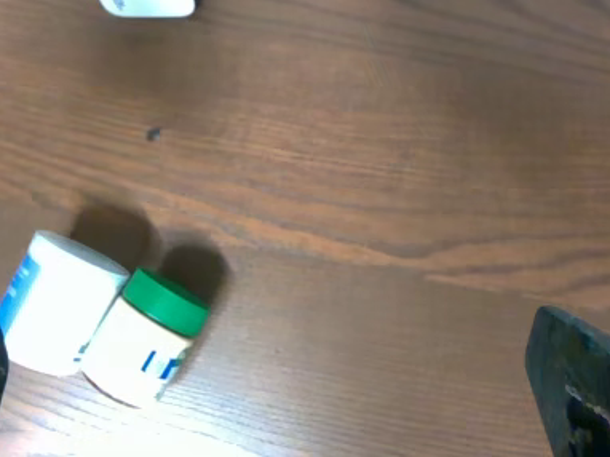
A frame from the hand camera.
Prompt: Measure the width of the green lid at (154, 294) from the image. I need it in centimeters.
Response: Approximately 3.2 centimetres.

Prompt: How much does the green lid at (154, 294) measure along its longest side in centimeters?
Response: Approximately 6.5 centimetres.

